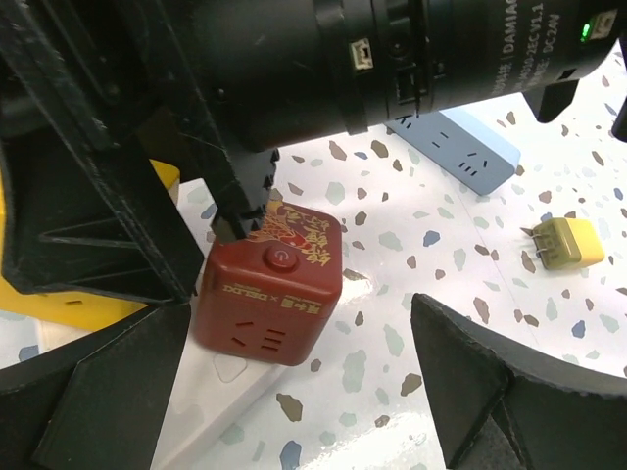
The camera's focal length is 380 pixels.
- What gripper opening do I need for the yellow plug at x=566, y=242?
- 0.051 m
